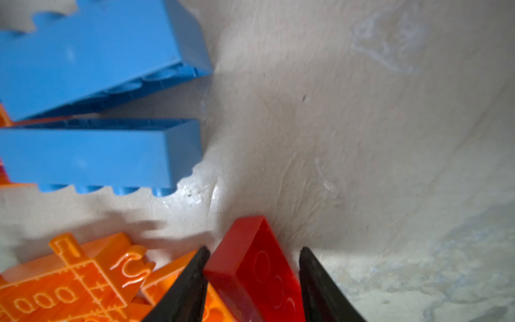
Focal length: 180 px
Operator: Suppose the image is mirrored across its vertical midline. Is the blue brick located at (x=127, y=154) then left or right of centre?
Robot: Right
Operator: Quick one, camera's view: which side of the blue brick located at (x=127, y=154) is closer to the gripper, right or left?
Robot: Right
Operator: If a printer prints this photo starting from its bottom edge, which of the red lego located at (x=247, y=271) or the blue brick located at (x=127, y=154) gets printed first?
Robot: The red lego
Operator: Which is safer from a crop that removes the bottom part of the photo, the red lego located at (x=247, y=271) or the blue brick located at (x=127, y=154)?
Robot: The blue brick
